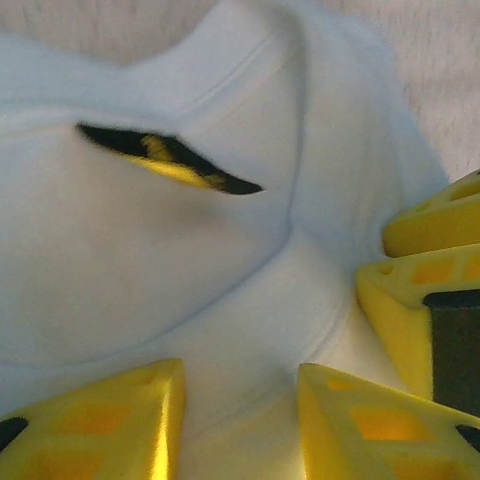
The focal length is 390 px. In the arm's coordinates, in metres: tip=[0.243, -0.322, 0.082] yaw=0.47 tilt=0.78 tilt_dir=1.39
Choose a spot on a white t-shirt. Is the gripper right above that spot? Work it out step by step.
White t-shirt: pixel (76, 267)
Going straight down, the gripper lands at: (240, 382)
Gap right in the picture ≈ -0.036 m
Gap up in the picture ≈ 0.027 m
Picture right, in the arm's axes = (cos(yaw), sin(yaw)) = (cos(0.47), sin(0.47)) = (0.892, 0.453)
Picture up, in the arm's axes = (-sin(yaw), cos(yaw)) = (-0.453, 0.892)
Move = gap right × picture right + gap up × picture up = -0.036 × (0.892, 0.453) + 0.027 × (-0.453, 0.892) = (-0.044, 0.008) m
New position = tip + move = (0.243, -0.322) + (-0.044, 0.008) = (0.199, -0.314) m
Distance to move = √((-0.044)² + 0.008²) = 0.045 m
Lined up (within 0.02 m)? 0.045 ≥ 0.02, so no
